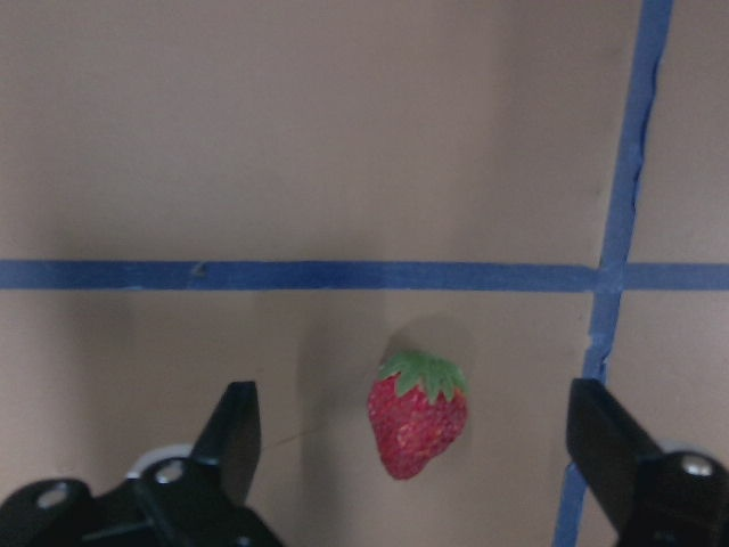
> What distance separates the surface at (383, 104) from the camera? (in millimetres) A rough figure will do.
163 millimeters
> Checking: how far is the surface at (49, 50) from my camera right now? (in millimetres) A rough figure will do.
153 millimeters
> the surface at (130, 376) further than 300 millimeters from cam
no
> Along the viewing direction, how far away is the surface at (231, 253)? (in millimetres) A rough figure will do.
173 millimeters
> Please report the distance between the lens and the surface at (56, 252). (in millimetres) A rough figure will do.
169 millimeters
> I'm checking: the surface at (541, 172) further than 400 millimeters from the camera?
no
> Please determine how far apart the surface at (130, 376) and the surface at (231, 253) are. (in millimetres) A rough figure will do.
57 millimeters
